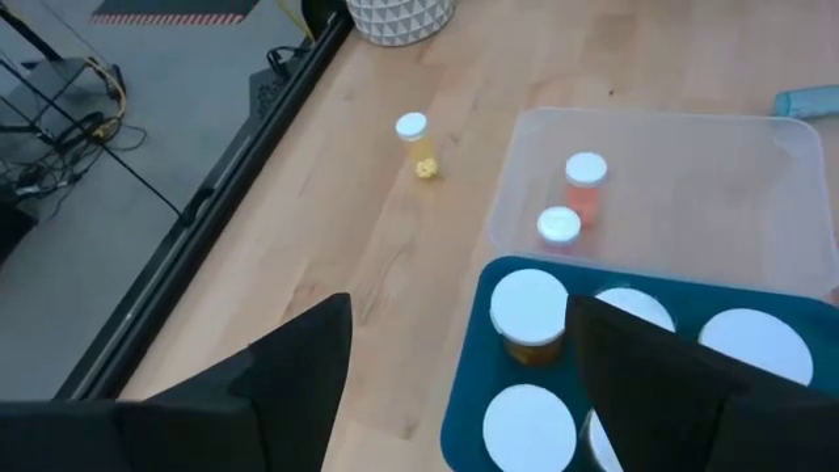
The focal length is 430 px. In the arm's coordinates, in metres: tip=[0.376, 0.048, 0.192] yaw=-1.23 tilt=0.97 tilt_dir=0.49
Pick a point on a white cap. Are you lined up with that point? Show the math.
White cap: at (528, 420)
Where the gripper would land if lowered straight down: (496, 419)
Error right in the image ≈ 0.016 m
Error up in the image ≈ 0.000 m
Image right, in the arm's axes = (cos(yaw), sin(yaw)) = (cos(-1.23), sin(-1.23)) = (0.334, -0.942)
Image up, in the arm's axes = (-sin(yaw), cos(yaw)) = (0.942, 0.334)
Move = error right · image right + error up · image up = 0.016 · (0.334, -0.942) + 0.000 · (0.942, 0.334) = (0.005, -0.015) m
Goal = tip + move = (0.376, 0.048) + (0.005, -0.015) = (0.381, 0.033) m
Length of the move = √(0.005² + (-0.015)²) = 0.016 m
Lined up (within 0.02 m)? 0.016 < 0.02, so yes
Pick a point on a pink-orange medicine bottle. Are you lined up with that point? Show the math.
Pink-orange medicine bottle: at (586, 168)
Where the gripper would land if lowered straight down: (496, 419)
Error right in the image ≈ 0.075 m
Error up in the image ≈ 0.156 m
Image right, in the arm's axes = (cos(yaw), sin(yaw)) = (cos(-1.23), sin(-1.23)) = (0.334, -0.942)
Image up, in the arm's axes = (-sin(yaw), cos(yaw)) = (0.942, 0.334)
Move = error right · image right + error up · image up = 0.075 · (0.334, -0.942) + 0.156 · (0.942, 0.334) = (0.172, -0.019) m
Goal = tip + move = (0.376, 0.048) + (0.172, -0.019) = (0.548, 0.029) m
Length of the move = √(0.172² + (-0.019)²) = 0.173 m
Lined up (within 0.02 m)? 0.173 ≥ 0.02, so no
